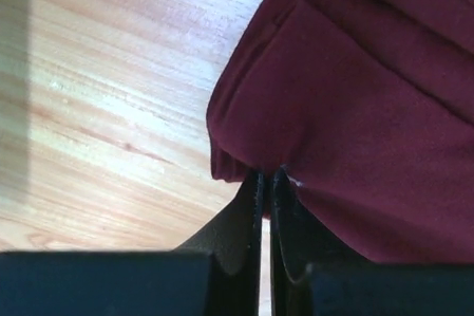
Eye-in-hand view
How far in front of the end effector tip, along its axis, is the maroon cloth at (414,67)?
Depth-wise, along the approach, the maroon cloth at (414,67) lies in front of the fingers by 0.013 meters.
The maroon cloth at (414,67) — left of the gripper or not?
No.
